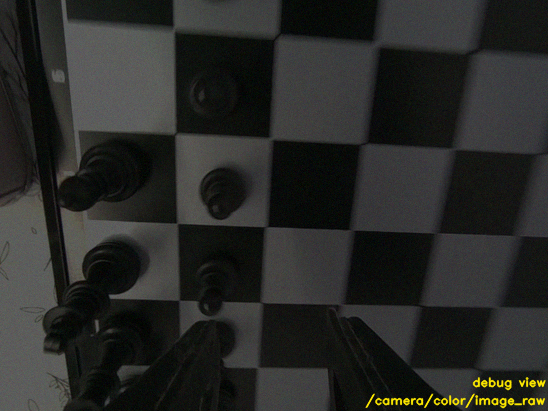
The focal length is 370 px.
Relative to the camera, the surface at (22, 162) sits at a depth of 13.4 cm.
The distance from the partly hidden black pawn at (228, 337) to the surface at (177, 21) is 11.3 cm.
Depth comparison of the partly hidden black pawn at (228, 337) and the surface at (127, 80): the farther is the partly hidden black pawn at (228, 337).
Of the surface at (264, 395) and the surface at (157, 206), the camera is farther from the surface at (264, 395).
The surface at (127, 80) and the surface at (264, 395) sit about 13.5 cm from each other.
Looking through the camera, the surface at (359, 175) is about 13.0 cm away.
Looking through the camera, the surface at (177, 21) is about 11.1 cm away.
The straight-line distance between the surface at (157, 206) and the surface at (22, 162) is 5.4 cm.
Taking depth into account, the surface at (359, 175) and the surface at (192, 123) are 6.0 cm apart.
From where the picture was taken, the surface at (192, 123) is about 12.1 cm away.
